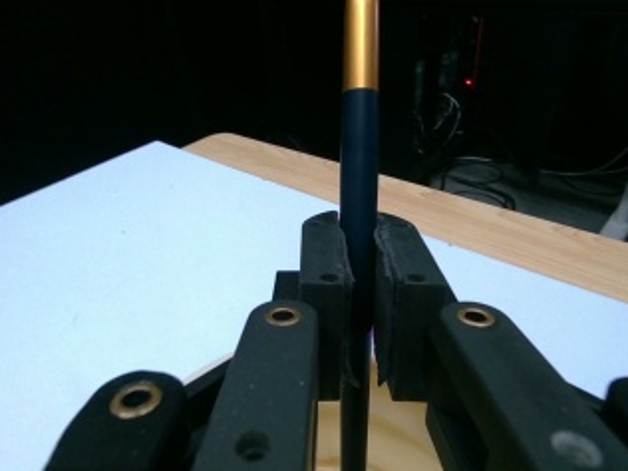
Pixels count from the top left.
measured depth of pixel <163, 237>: 14.2 inches
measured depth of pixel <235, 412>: 2.0 inches
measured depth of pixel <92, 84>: 41.6 inches
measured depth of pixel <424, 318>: 3.1 inches
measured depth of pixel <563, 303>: 10.0 inches
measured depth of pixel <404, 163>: 61.3 inches
